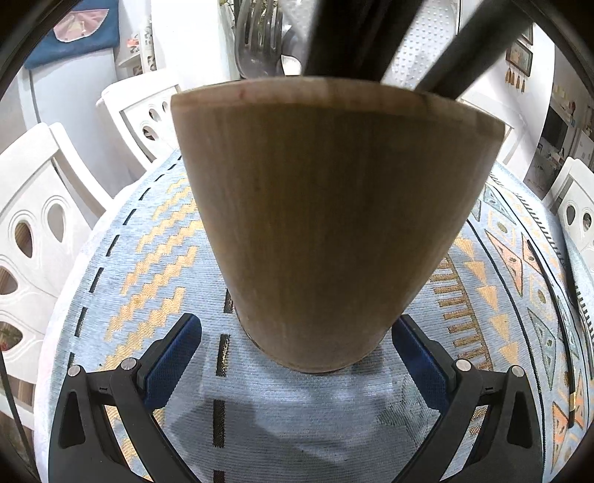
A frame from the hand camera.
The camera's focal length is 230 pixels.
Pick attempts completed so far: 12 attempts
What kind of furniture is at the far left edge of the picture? A white chair
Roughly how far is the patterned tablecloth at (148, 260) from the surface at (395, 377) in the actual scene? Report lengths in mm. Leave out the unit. 199
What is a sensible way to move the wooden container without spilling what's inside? Grip its sides and keep it upright
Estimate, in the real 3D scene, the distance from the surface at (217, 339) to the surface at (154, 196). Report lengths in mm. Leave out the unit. 191
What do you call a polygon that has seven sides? A polygon with seven sides is called a heptagon.
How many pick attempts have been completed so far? So far, 12 attempts have been completed.
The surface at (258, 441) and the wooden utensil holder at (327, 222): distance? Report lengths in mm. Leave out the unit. 114
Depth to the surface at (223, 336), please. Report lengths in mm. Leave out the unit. 125
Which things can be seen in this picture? Wooden container, fork, tablecloth, white chairs, gripper
